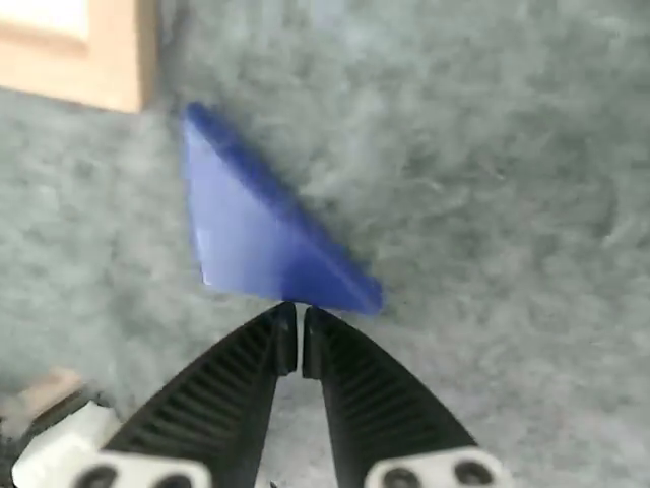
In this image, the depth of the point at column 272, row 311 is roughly 12 centimeters.
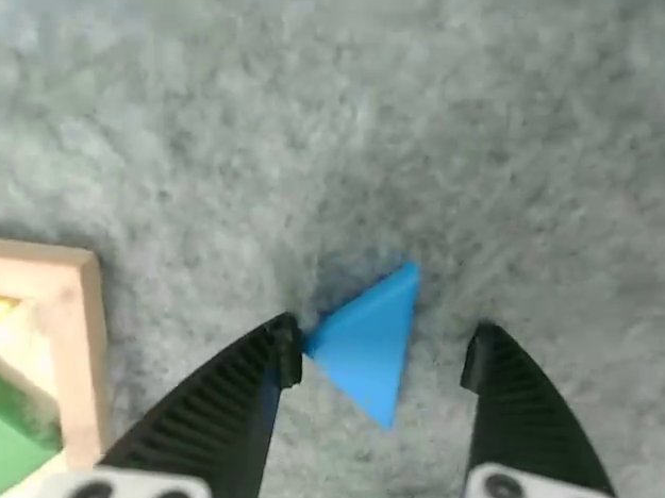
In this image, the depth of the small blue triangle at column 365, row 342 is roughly 11 centimeters.
